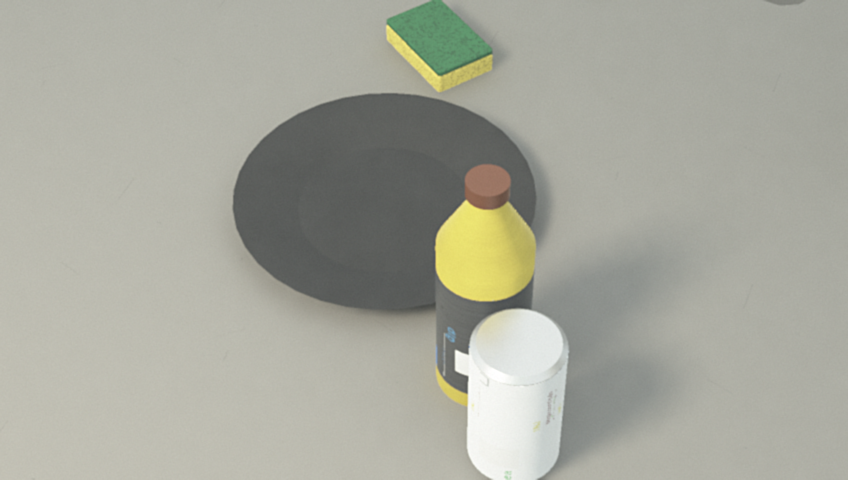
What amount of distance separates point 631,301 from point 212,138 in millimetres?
394

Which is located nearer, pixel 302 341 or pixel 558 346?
pixel 558 346

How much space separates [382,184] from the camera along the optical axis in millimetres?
1315

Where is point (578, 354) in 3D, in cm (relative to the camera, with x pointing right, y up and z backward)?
(11.8, -8.7, -119.5)

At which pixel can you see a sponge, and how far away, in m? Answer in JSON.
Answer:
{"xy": [439, 44], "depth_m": 1.406}

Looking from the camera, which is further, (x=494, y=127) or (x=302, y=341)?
(x=494, y=127)

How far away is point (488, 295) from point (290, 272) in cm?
22.2

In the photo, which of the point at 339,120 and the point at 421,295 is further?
the point at 339,120

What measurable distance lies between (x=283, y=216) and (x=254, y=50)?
223mm

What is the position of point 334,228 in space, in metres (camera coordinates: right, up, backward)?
(-0.073, 0.009, -1.281)

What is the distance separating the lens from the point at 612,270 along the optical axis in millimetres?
1253

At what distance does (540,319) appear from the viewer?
106.0 cm

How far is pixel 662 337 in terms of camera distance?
1206 millimetres

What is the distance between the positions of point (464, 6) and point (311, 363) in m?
0.45

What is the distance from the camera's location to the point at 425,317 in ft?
4.01

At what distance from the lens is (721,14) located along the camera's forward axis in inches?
57.93

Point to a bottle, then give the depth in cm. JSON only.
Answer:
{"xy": [478, 271], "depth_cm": 105.5}

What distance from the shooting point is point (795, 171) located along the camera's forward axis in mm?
1328

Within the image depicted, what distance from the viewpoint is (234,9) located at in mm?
1482
